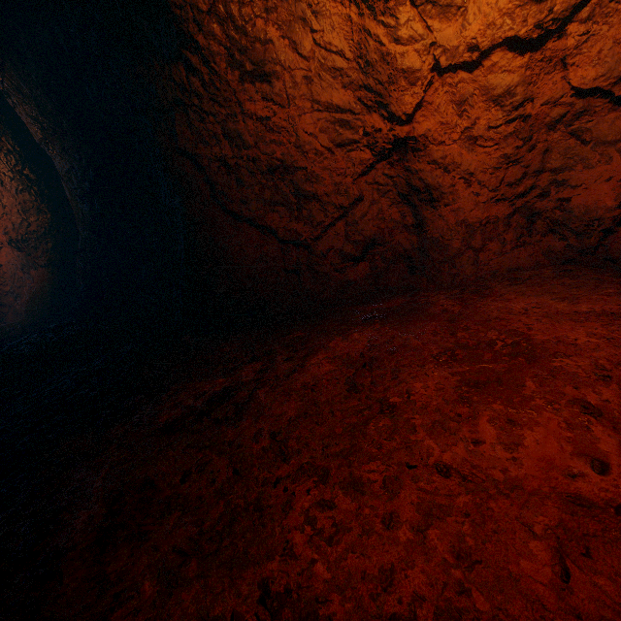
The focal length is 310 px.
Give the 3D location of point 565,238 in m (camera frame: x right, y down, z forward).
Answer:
(2.82, -0.80, 3.44)

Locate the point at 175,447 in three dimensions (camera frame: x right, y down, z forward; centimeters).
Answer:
(-87, 88, 200)

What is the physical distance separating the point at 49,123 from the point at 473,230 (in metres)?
6.89

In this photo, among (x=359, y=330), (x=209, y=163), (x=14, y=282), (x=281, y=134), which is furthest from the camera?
(x=14, y=282)

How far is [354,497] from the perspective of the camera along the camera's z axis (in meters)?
1.47

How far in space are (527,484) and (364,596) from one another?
831 millimetres

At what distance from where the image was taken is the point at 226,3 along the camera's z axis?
3256mm

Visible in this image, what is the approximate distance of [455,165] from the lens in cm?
347

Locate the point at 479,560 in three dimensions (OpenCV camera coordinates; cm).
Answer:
(62, 92, 114)

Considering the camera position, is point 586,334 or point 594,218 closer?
point 586,334

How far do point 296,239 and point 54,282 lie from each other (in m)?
5.54

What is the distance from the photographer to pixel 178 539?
57.1 inches

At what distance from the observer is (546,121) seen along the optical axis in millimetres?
3195

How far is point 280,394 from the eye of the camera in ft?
7.41

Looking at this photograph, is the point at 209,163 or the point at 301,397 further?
the point at 209,163

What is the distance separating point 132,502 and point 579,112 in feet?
16.0

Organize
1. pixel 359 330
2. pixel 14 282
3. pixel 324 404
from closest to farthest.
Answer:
pixel 324 404 < pixel 359 330 < pixel 14 282

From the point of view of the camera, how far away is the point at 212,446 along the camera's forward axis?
1.93m

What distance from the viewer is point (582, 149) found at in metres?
3.21

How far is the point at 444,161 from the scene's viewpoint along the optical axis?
3461mm

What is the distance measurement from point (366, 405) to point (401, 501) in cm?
73

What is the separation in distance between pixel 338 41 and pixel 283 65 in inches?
25.5

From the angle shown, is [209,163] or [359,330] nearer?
[359,330]
